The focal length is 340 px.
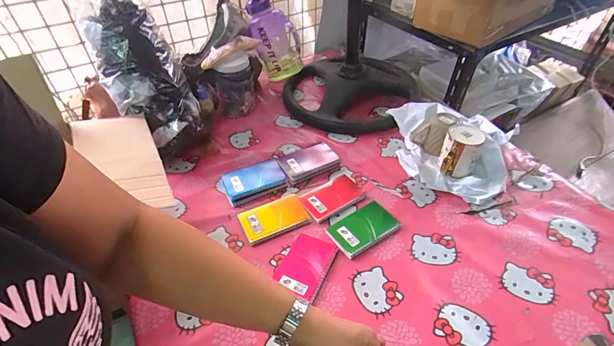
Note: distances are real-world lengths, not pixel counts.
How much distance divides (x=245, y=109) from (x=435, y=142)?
51.9cm

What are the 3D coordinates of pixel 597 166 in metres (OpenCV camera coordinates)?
(1.047, -0.022, 1.253)

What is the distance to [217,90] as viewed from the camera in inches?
38.56

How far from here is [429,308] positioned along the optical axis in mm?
566

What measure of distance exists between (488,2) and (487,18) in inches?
1.58

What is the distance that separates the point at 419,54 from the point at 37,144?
1334 millimetres

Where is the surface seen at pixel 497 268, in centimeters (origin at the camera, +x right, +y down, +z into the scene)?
(34.0, 17.0, 61.8)

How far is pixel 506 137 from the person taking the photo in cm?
80.2

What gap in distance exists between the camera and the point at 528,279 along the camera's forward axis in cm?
59.9

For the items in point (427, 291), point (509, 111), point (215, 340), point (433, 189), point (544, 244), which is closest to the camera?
point (215, 340)

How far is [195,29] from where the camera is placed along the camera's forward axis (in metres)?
1.004

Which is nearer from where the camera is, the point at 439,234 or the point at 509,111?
the point at 439,234

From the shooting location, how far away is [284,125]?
957 mm

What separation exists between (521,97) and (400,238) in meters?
0.808

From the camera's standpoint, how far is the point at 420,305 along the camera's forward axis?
1.873 ft

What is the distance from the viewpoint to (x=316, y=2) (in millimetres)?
1200

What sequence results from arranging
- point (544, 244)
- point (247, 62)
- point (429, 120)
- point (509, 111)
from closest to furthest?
1. point (544, 244)
2. point (429, 120)
3. point (247, 62)
4. point (509, 111)

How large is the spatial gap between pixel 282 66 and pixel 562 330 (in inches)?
36.45

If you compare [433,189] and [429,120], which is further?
[429,120]

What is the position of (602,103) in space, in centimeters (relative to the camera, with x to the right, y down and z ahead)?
(115.4, -27.2, 135.7)

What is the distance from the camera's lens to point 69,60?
88.6 centimetres

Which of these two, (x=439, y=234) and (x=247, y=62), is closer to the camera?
(x=439, y=234)

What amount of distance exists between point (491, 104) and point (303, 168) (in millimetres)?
680
